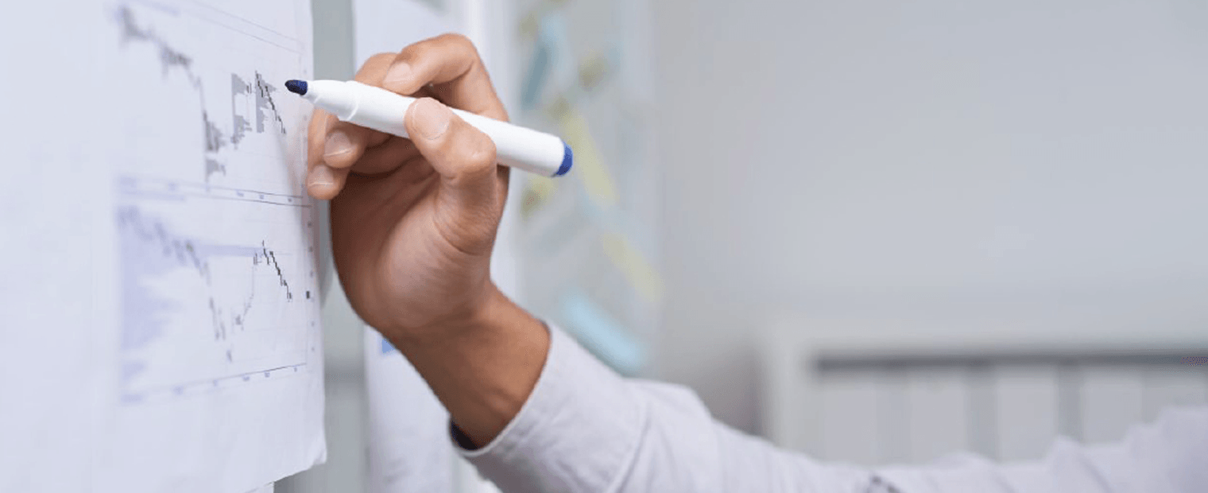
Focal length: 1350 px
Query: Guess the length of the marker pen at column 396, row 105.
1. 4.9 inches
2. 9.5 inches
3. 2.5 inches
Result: 1
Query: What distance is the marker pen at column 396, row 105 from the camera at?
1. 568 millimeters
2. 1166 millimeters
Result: 1
